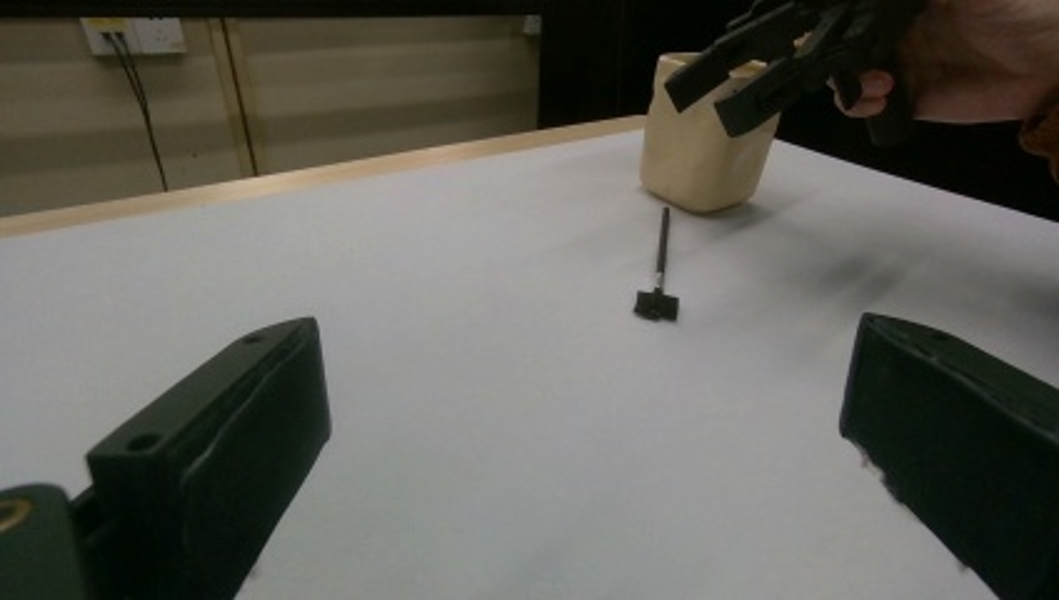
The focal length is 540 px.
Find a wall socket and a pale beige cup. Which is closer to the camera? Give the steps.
Wall socket: at (153, 36), depth ≈ 115.3 cm
Pale beige cup: at (700, 166), depth ≈ 41.8 cm
Compare the depths: 41.8 < 115.3
Closer: pale beige cup
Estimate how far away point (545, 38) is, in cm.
139.6
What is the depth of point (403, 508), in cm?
19.9
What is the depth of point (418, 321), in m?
0.30
